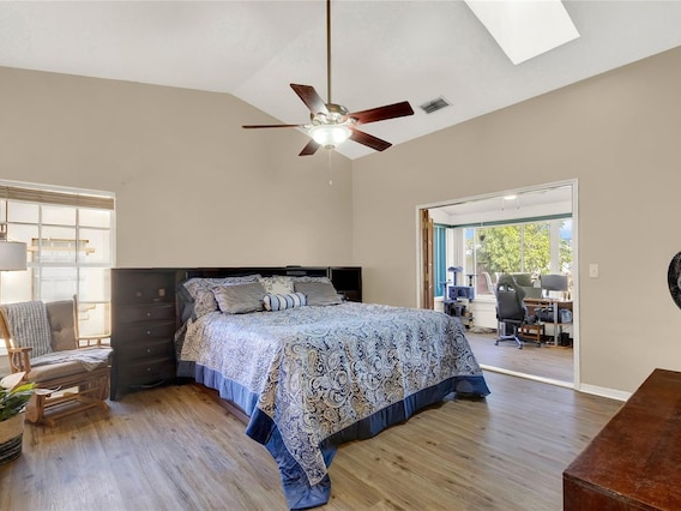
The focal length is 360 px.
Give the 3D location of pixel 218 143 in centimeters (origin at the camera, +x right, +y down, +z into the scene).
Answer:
(-148, -136, 432)

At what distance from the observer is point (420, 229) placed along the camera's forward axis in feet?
16.0

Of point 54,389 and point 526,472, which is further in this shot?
point 54,389

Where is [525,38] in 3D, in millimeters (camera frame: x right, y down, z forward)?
(1529, -1791, 3025)

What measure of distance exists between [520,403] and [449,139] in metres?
3.03

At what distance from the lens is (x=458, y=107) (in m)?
4.08

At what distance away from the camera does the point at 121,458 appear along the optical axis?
89.2 inches

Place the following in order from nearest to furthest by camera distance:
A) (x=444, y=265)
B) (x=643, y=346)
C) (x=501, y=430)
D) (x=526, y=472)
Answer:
(x=526, y=472), (x=501, y=430), (x=643, y=346), (x=444, y=265)

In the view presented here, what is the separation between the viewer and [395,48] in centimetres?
330

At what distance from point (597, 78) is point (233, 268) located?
13.7 feet

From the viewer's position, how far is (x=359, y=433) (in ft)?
8.04

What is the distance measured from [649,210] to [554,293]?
3.28m

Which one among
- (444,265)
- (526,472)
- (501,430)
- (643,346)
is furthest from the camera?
(444,265)

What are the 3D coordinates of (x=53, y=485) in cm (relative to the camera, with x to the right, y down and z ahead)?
(-161, 129, 198)

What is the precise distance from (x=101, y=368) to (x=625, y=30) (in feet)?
16.7

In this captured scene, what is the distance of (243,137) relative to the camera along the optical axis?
4.53 m

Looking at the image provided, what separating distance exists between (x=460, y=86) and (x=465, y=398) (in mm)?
3067

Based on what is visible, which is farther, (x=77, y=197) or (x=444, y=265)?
(x=444, y=265)

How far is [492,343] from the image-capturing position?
5597mm

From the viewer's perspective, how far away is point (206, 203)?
421 centimetres

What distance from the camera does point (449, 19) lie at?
2.94 metres

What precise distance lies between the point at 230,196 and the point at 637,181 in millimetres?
4111

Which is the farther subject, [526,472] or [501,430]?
[501,430]
